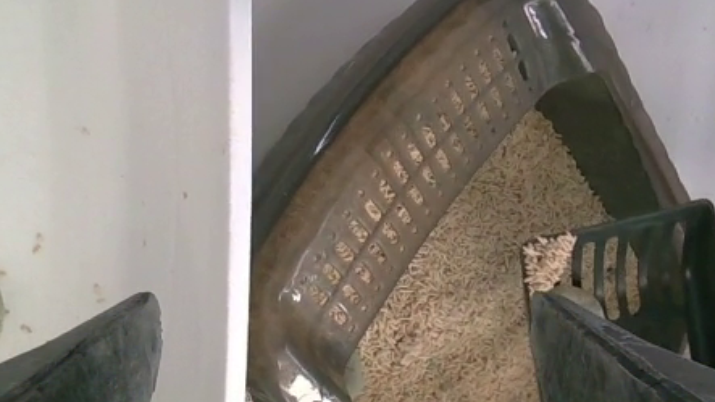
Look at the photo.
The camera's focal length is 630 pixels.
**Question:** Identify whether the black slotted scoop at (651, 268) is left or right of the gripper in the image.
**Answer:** Right!

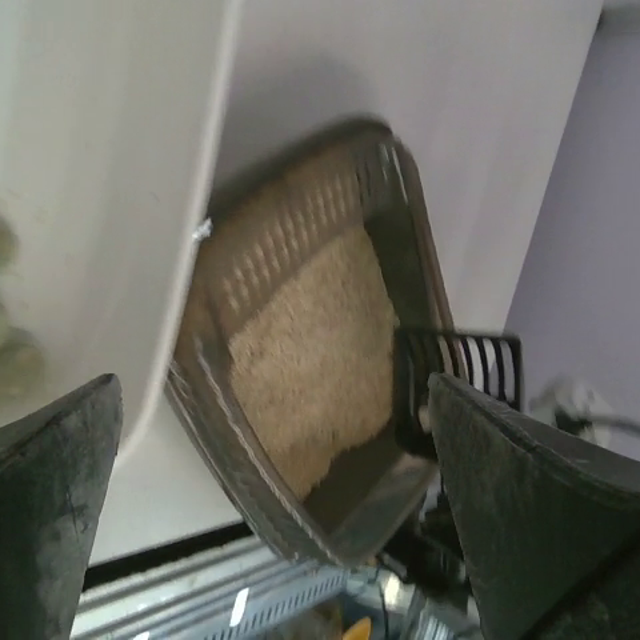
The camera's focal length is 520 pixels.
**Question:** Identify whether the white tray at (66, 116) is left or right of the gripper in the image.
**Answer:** Left!

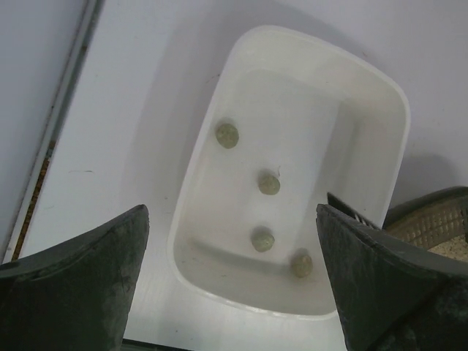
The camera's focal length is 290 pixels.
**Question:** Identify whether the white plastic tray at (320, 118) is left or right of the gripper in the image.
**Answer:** Right!

